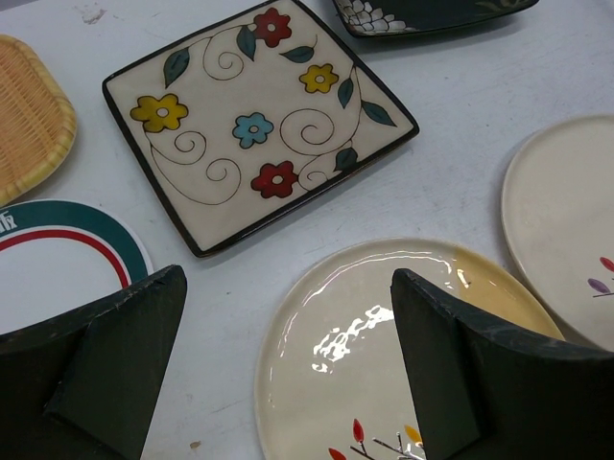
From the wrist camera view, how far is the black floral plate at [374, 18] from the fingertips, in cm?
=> approx. 33.1 cm
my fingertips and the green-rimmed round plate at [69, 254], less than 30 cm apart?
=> yes
